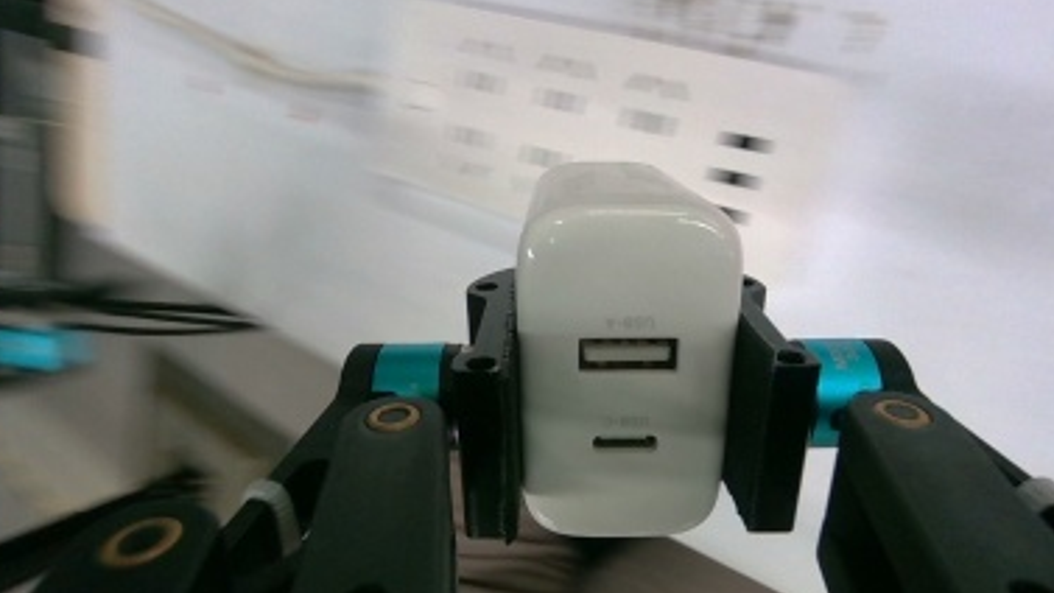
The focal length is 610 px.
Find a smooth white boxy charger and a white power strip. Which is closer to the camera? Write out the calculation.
Smooth white boxy charger: at (627, 278), depth ~ 8.9 cm
White power strip: at (524, 93), depth ~ 27.0 cm
Comparison: 8.9 < 27.0
Answer: smooth white boxy charger
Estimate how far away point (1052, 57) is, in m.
0.208
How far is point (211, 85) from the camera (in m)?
0.405
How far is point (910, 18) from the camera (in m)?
0.225
